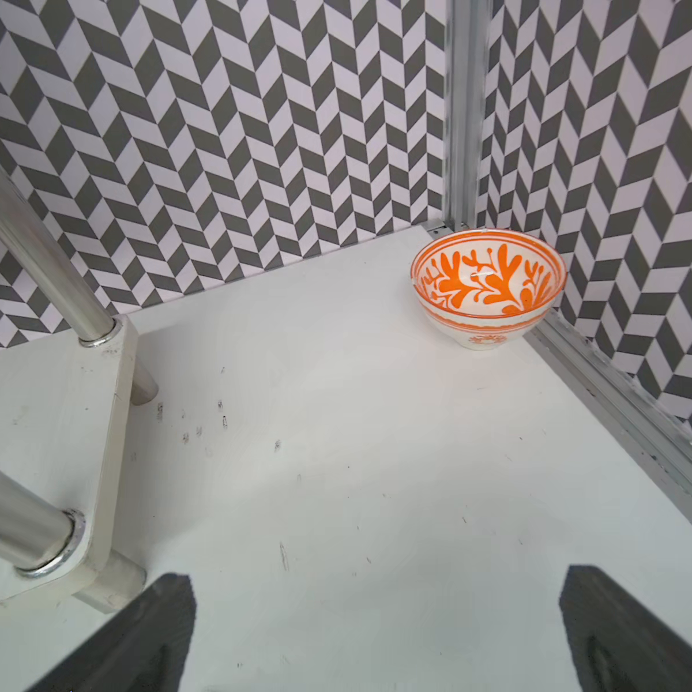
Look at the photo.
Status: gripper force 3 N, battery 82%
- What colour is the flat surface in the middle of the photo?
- White
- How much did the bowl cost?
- Can't tell from the photo
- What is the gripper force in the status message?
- The gripper force is 3 N.
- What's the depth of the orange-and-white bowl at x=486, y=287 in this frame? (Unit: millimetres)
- 352 millimetres.
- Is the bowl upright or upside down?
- Upright
